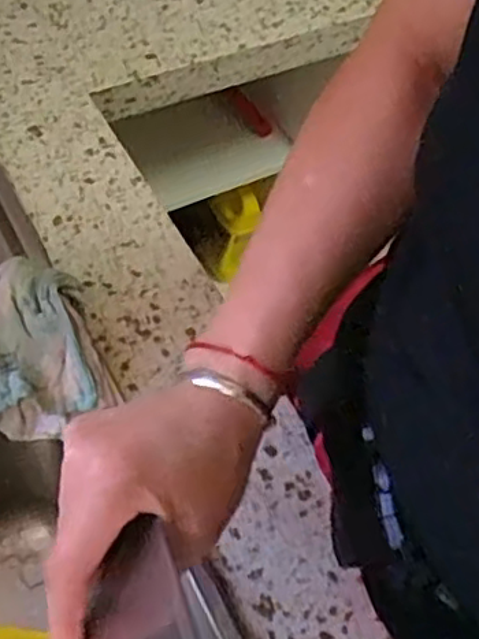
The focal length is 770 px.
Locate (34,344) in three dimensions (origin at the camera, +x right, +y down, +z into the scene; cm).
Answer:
(-14.7, 1.8, 54.6)

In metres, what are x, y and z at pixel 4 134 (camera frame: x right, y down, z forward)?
(-0.210, -0.165, 0.658)

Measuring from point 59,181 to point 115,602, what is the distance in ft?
1.31

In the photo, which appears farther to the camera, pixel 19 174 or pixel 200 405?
pixel 19 174

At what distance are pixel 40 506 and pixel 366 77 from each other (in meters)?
0.47

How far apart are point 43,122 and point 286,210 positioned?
37.5cm

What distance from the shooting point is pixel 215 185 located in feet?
3.54

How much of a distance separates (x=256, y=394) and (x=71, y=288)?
0.764 feet

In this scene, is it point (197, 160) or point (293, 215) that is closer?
point (293, 215)

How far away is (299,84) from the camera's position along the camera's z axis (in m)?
1.06

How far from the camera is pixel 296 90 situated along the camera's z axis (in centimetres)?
107.0

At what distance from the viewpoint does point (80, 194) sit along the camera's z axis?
637 mm

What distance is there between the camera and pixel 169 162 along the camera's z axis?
3.411ft

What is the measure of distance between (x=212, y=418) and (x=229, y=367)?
0.03 m

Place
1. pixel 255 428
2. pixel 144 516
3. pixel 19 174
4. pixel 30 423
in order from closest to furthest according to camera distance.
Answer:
pixel 144 516, pixel 255 428, pixel 30 423, pixel 19 174

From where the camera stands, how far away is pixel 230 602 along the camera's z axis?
0.49 metres

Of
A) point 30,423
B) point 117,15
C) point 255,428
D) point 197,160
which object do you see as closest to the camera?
point 255,428

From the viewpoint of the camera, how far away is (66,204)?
2.060ft

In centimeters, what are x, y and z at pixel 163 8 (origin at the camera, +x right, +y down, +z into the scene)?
(-8.0, -33.3, 78.9)

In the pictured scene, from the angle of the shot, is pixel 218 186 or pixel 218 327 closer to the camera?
pixel 218 327

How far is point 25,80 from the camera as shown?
2.273ft

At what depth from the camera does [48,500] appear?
67.5 centimetres

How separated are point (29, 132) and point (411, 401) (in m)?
0.45
